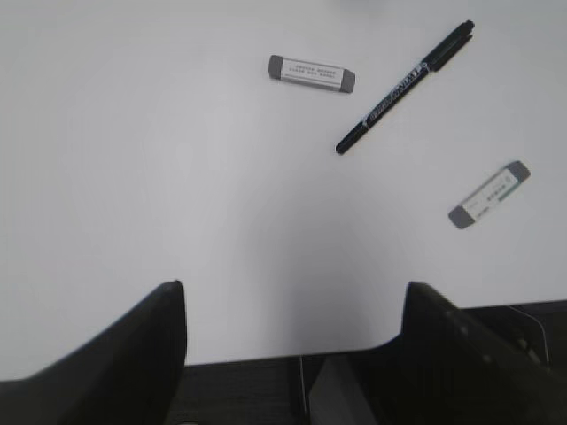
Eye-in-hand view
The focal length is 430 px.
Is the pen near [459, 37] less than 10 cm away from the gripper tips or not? No
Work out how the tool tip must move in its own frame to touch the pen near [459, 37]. 12.5 cm right; 6.9 cm up; 24.7 cm forward
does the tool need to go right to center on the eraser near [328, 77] Yes
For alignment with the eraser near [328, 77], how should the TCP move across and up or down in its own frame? 2.9 cm right; 4.3 cm up
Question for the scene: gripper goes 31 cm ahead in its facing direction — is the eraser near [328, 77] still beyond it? No
